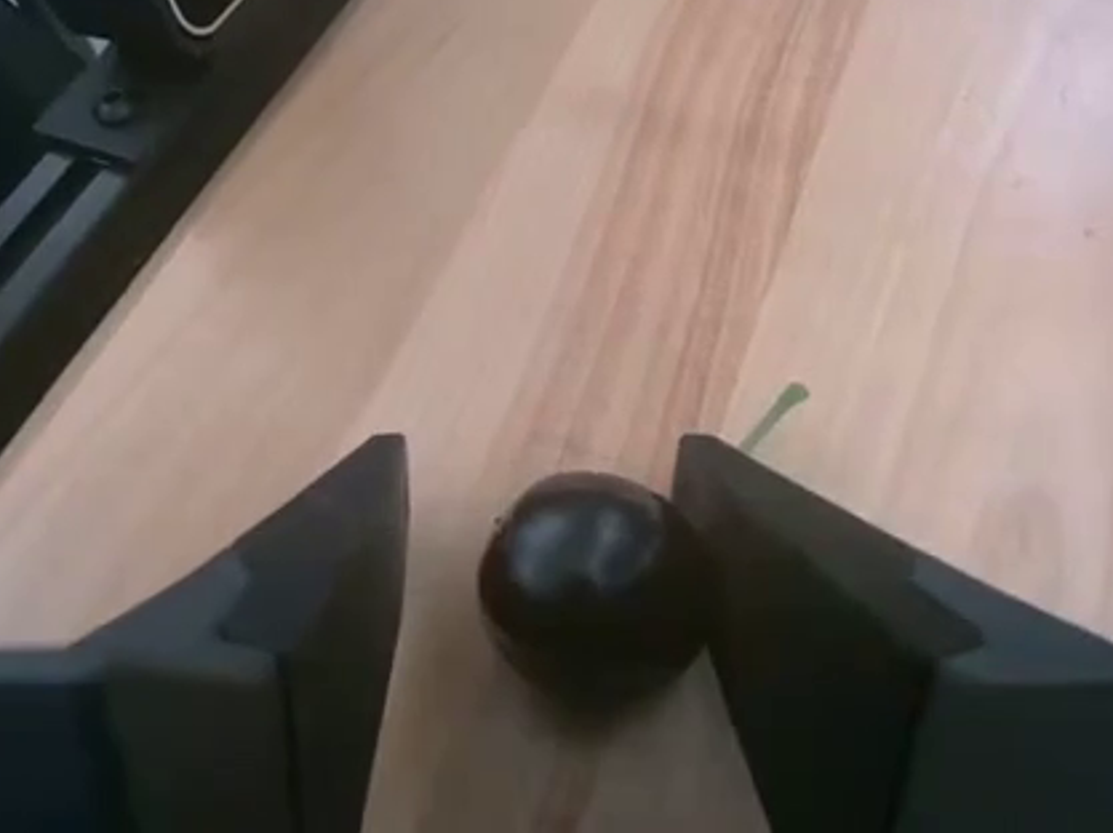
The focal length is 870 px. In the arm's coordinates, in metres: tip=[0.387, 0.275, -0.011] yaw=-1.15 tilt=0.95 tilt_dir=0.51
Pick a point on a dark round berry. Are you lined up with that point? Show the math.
Dark round berry: at (591, 591)
Going straight down, the gripper lands at: (551, 498)
Offset right in the image ≈ 0.003 m
Offset up in the image ≈ -0.017 m
Image right, in the arm's axes = (cos(yaw), sin(yaw)) = (cos(-1.15), sin(-1.15)) = (0.408, -0.913)
Image up, in the arm's axes = (-sin(yaw), cos(yaw)) = (0.913, 0.408)
Move = offset right × image right + offset up × image up = 0.003 × (0.408, -0.913) + (-0.017) × (0.913, 0.408) = (-0.014, -0.010) m
Goal = tip + move = (0.387, 0.275) + (-0.014, -0.010) = (0.373, 0.265) m
Length of the move = √((-0.014)² + (-0.010)²) = 0.017 m
Lined up (within 0.02 m)? 0.017 < 0.02, so yes
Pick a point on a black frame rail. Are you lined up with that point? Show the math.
Black frame rail: at (17, 220)
Going straight down, the gripper lands at: (551, 498)
Offset right in the image ≈ -0.077 m
Offset up in the image ≈ 0.042 m
Image right, in the arm's axes = (cos(yaw), sin(yaw)) = (cos(-1.15), sin(-1.15)) = (0.408, -0.913)
Image up, in the arm's axes = (-sin(yaw), cos(yaw)) = (0.913, 0.408)
Move = offset right × image right + offset up × image up = -0.077 × (0.408, -0.913) + 0.042 × (0.913, 0.408) = (0.007, 0.087) m
Goal = tip + move = (0.387, 0.275) + (0.007, 0.087) = (0.394, 0.362) m
Length of the move = √(0.007² + 0.087²) = 0.087 m
Lined up (within 0.02 m)? 0.087 ≥ 0.02, so no
